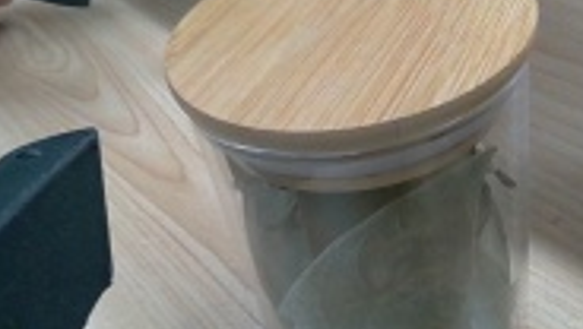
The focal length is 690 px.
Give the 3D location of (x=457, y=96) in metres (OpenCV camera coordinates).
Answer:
(0.024, -0.010, 0.098)

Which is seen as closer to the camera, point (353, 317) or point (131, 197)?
point (353, 317)

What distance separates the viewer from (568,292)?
0.552 feet

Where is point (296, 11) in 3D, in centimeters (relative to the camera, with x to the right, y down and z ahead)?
(0.1, -2.9, 12.9)

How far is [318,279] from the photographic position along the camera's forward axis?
0.421 feet

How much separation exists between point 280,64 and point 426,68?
25 mm

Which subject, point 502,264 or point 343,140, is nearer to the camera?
point 343,140

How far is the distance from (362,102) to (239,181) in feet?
0.096

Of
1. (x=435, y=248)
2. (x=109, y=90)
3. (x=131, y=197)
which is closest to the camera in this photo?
(x=435, y=248)

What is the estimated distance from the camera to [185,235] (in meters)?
0.215

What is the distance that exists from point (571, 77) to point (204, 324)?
0.148 metres

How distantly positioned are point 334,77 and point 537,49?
168 millimetres

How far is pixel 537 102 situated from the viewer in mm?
227

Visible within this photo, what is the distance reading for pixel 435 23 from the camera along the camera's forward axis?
4.53 inches

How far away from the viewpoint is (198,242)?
21.1 cm

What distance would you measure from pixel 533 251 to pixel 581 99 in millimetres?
69

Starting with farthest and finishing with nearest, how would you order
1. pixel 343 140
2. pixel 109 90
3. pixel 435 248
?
pixel 109 90
pixel 435 248
pixel 343 140

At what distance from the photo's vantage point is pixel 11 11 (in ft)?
1.256

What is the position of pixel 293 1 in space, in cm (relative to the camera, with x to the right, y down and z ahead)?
(0.1, -3.2, 13.2)

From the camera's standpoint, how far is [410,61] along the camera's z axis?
0.108 m

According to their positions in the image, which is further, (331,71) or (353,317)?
(353,317)

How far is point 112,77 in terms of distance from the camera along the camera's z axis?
30.1 cm
